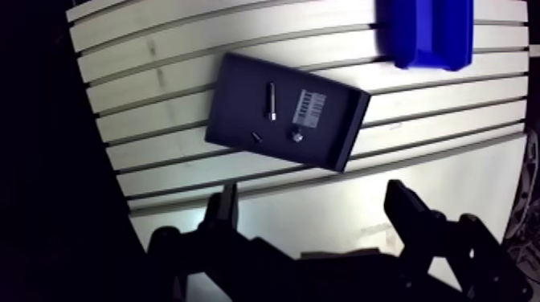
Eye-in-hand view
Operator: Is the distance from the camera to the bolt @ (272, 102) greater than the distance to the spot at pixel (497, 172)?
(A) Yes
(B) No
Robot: B
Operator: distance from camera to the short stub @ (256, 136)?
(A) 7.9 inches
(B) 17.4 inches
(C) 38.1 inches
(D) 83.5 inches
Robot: B
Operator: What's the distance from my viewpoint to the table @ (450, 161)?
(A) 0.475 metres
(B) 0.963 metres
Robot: A
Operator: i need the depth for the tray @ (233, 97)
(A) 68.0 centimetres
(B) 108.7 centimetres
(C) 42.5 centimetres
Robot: C
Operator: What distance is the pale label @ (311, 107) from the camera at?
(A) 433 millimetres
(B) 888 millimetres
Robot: A
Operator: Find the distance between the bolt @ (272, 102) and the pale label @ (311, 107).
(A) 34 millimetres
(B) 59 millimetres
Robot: B
